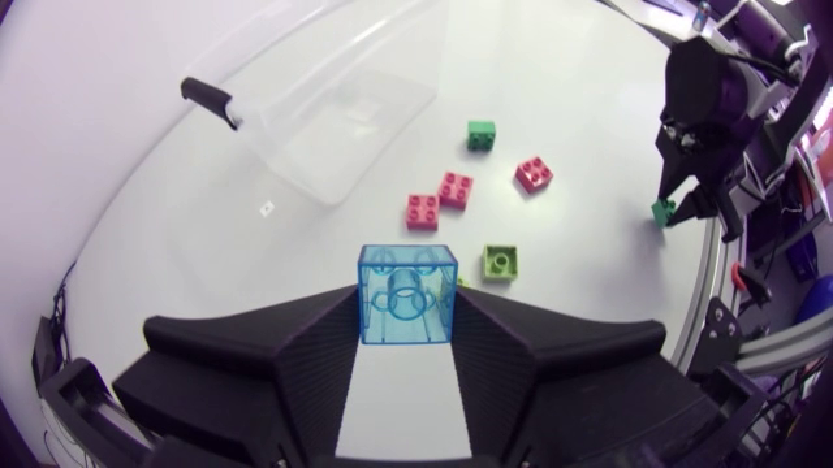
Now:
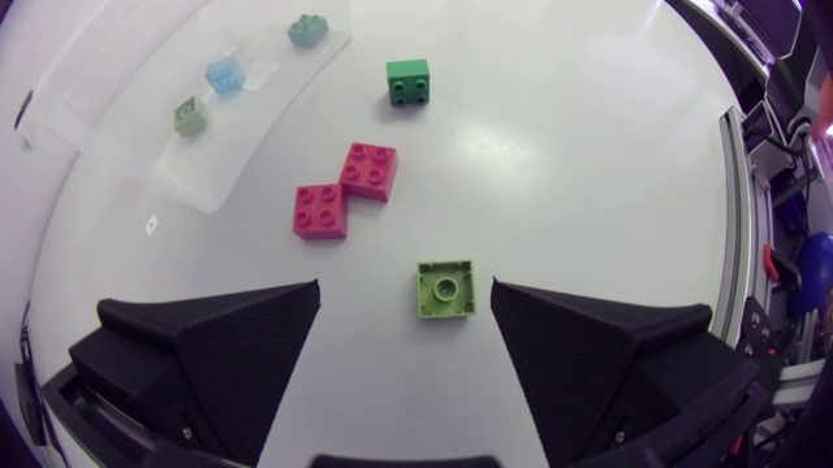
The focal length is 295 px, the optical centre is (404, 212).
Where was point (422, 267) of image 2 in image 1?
[488, 247]
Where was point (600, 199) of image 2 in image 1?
[598, 219]
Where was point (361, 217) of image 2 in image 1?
[447, 217]
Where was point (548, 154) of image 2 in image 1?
[566, 188]
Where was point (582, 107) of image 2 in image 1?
[592, 157]
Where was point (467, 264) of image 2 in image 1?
[514, 248]
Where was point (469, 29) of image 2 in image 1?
[519, 95]
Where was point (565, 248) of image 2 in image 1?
[573, 247]
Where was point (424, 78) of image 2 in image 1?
[493, 135]
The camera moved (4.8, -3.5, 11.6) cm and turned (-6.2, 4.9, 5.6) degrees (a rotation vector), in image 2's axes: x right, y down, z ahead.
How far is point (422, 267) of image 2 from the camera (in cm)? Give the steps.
Same point in image 1: (488, 247)
Lens distortion: small
Corrected for the turn = (488, 247) rotated by (6.2, -4.9, -5.6) degrees = (462, 208)
Shift in y = 208 − 267 = -59 px
Pixels from centre = 208 − 212 = -4 px
Depth = (focal length × move down − pixels from centre × move ahead) / shift = (295 × (-3.5) − (-4) × 11.6) / (-59) = (-1032.5 − (-46.4)) / (-59) = -986.1 / (-59) = 16.7 cm
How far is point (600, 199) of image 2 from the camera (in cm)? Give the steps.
Same point in image 1: (598, 219)
Lens distortion: too large to triangulate
Estimated depth ≈ 19.0 cm
